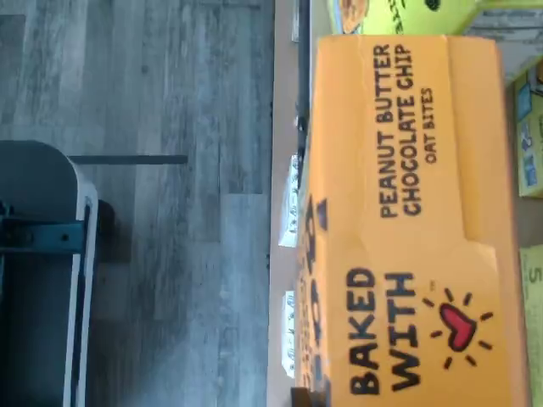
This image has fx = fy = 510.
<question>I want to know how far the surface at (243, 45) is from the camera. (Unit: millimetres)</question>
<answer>1102 mm</answer>
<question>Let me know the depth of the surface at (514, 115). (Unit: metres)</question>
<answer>0.315 m</answer>
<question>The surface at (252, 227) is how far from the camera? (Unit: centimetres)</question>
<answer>103.2 cm</answer>
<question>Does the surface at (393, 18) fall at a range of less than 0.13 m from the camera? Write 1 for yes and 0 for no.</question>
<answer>0</answer>
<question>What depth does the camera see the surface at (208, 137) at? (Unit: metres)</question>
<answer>1.059 m</answer>
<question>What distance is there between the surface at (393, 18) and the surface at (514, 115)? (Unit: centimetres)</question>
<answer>13.6 cm</answer>
